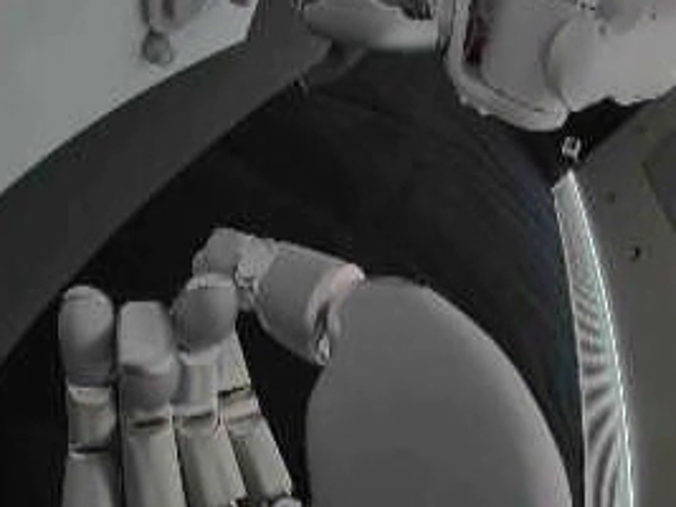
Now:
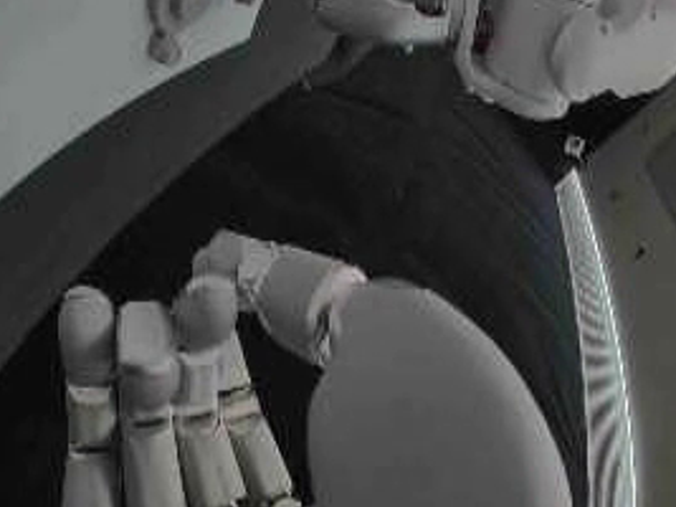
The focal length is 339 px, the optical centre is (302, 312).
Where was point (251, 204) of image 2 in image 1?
[249, 204]
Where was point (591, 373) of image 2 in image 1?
[588, 380]
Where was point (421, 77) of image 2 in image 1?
[416, 80]
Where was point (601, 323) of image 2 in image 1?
[598, 328]
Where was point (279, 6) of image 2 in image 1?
[276, 6]
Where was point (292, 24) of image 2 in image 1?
[288, 24]
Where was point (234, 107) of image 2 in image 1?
[230, 108]
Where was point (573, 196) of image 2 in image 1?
[570, 198]
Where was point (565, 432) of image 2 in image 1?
[563, 431]
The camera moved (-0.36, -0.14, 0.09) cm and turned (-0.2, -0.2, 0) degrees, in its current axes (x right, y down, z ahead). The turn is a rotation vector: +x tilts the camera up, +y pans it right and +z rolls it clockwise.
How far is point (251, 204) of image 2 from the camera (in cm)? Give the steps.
In image 1: (249, 204)
Lens distortion: too large to triangulate
Estimated depth ~ 86.4 cm
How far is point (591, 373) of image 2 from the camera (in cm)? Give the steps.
In image 1: (588, 380)
Lens distortion: too large to triangulate
Estimated depth ~ 136.0 cm
